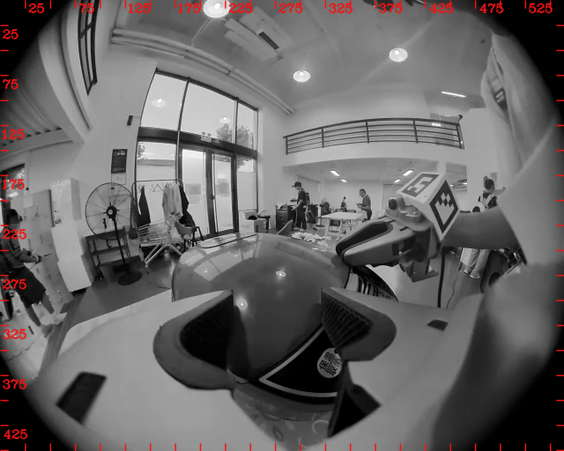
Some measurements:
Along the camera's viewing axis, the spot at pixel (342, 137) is 377 centimetres out.
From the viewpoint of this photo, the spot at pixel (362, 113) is 314 centimetres away.
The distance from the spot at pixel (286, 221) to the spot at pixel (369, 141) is 380 centimetres.
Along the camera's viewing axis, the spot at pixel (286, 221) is 443 centimetres out.
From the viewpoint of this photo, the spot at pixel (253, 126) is 410 centimetres away.
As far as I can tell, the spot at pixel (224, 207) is 373 centimetres from the camera.
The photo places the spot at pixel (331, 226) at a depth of 496 centimetres.
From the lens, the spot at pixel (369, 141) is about 331 centimetres away.
